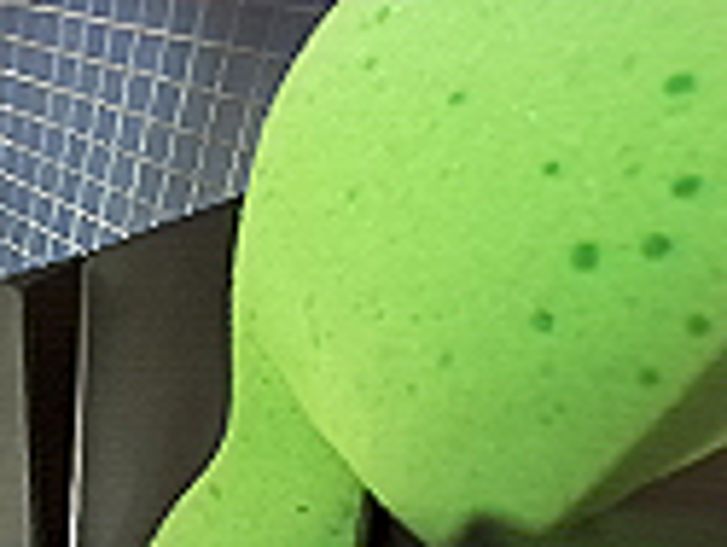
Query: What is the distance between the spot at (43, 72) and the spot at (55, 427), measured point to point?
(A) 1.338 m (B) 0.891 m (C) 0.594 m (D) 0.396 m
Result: (C) 0.594 m
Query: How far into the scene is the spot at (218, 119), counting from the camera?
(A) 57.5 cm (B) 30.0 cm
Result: (A) 57.5 cm
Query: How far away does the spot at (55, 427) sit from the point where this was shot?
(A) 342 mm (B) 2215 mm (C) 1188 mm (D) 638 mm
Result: (A) 342 mm
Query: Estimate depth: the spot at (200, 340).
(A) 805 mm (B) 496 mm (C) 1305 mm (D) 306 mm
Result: (D) 306 mm
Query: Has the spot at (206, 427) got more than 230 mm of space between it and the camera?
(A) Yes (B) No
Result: (A) Yes
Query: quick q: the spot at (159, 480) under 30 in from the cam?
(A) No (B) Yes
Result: (B) Yes
